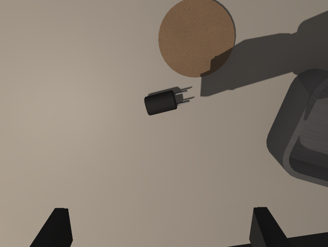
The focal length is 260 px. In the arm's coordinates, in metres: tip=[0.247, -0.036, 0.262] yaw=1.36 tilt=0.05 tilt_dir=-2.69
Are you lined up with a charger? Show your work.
Charger: at (163, 102)
Spot straight below the gripper: (165, 123)
Offset right in the picture ≈ -0.004 m
Offset up in the picture ≈ 0.031 m
Picture right, in the arm's axes = (cos(yaw), sin(yaw)) = (cos(1.36), sin(1.36)) = (0.209, 0.978)
Picture up, in the arm's axes = (-sin(yaw), cos(yaw)) = (-0.978, 0.209)
Move = offset right × picture right + offset up × picture up = -0.004 × (0.209, 0.978) + 0.031 × (-0.978, 0.209) = (-0.031, 0.003) m
Target = tip + move = (0.247, -0.036) + (-0.031, 0.003) = (0.216, -0.033) m
Length of the move = √((-0.031)² + 0.003²) = 0.031 m
Lined up (within 0.02 m)? 0.031 ≥ 0.02, so no
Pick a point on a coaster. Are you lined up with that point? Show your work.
Coaster: at (196, 37)
Spot straight below the gripper: (165, 123)
Offset right in the picture ≈ 0.034 m
Offset up in the picture ≈ 0.103 m
Picture right, in the arm's axes = (cos(yaw), sin(yaw)) = (cos(1.36), sin(1.36)) = (0.209, 0.978)
Picture up, in the arm's axes = (-sin(yaw), cos(yaw)) = (-0.978, 0.209)
Move = offset right × picture right + offset up × picture up = 0.034 × (0.209, 0.978) + 0.103 × (-0.978, 0.209) = (-0.094, 0.055) m
Target = tip + move = (0.247, -0.036) + (-0.094, 0.055) = (0.153, 0.019) m
Length of the move = √((-0.094)² + 0.055²) = 0.109 m
Lined up (within 0.02 m)? 0.109 ≥ 0.02, so no
